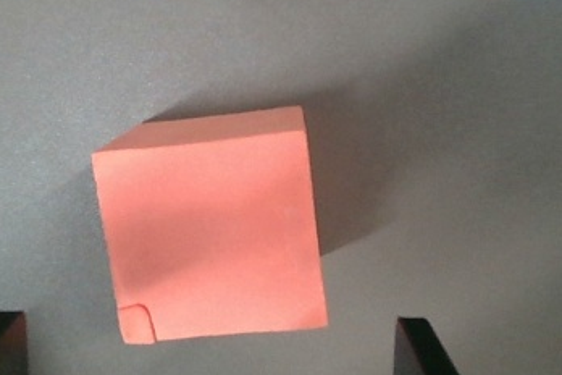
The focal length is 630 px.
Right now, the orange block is 0.041 m from the gripper tips.
